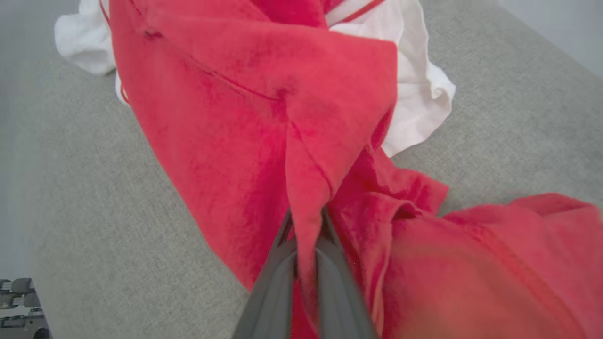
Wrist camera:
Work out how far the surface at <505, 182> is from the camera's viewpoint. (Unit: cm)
14.8
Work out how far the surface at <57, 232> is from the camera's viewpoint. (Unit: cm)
16.2
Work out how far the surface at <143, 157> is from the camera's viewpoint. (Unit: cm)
16.9
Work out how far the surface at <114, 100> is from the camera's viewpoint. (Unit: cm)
19.0
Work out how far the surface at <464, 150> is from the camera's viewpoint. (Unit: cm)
15.7
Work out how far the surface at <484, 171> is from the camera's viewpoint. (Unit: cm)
15.1
